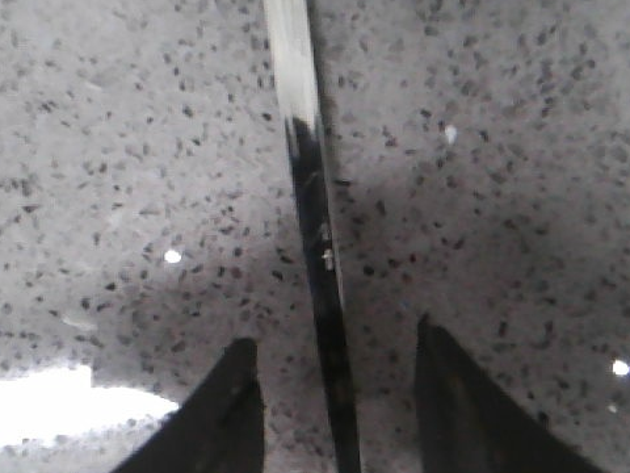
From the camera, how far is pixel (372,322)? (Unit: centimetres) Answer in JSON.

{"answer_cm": 13.8}

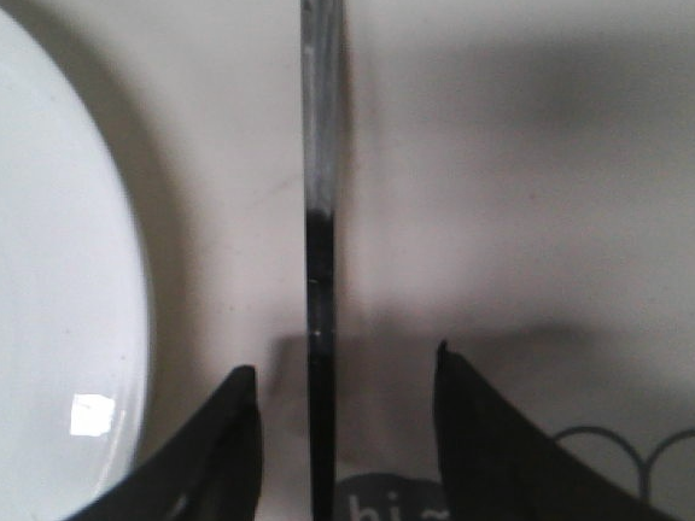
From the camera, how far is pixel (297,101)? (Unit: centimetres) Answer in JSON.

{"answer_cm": 13.9}

